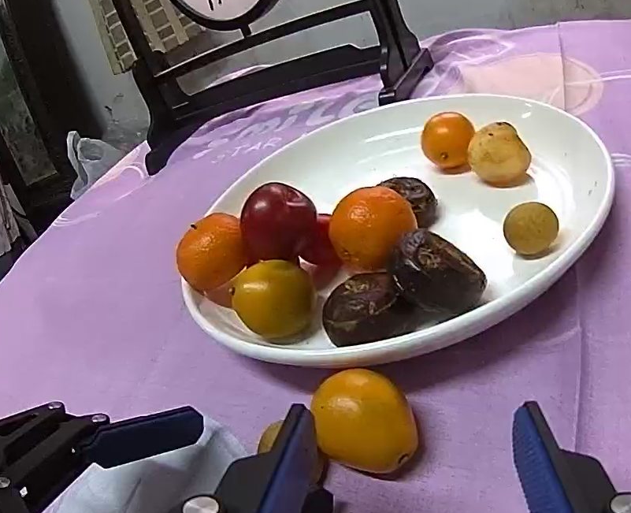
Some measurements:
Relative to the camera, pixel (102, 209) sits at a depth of 55.6 cm.
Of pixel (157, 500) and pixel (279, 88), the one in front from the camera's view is pixel (157, 500).
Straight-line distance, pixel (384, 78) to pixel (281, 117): 14.3 cm.
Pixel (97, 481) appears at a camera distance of 22.9 cm.
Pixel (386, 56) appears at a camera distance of 44.4 cm.
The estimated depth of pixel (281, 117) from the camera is 54.4 cm.
